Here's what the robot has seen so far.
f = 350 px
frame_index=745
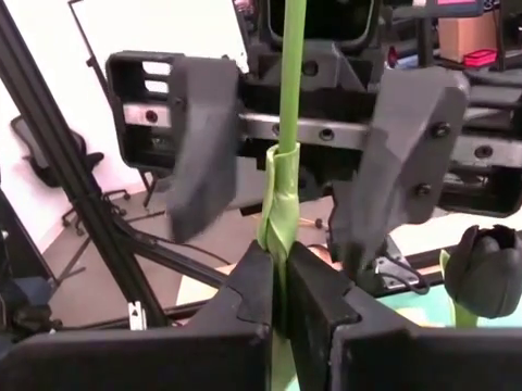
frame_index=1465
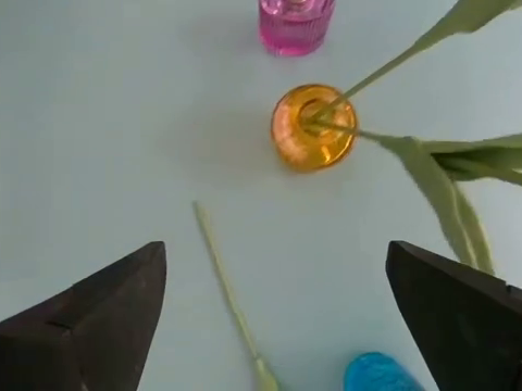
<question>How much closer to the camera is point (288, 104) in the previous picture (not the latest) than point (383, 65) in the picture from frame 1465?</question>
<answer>28.1cm</answer>
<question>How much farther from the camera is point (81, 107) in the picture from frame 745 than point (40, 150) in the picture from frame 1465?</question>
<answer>295.5cm</answer>
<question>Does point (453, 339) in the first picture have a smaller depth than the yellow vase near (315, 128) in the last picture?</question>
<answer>Yes</answer>
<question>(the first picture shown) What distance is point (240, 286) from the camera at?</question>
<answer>7.4cm</answer>
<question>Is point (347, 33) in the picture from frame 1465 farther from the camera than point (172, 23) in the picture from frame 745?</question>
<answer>No</answer>
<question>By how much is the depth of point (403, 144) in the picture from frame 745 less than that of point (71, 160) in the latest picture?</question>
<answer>24.9cm</answer>
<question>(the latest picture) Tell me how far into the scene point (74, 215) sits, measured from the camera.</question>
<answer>36.0cm</answer>
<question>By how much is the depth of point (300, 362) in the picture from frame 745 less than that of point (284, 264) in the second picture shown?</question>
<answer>27.4cm</answer>
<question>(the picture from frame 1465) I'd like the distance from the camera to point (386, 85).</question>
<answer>37.1cm</answer>
